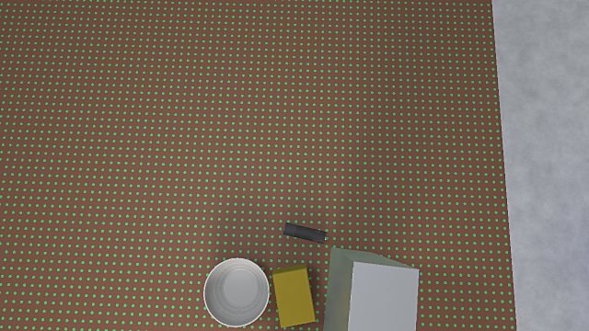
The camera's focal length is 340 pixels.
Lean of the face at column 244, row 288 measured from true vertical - 90°
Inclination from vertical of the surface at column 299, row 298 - 90°
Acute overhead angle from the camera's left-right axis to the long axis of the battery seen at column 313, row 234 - 13°
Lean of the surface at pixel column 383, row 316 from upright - 90°
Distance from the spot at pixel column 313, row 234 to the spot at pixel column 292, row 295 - 4 in
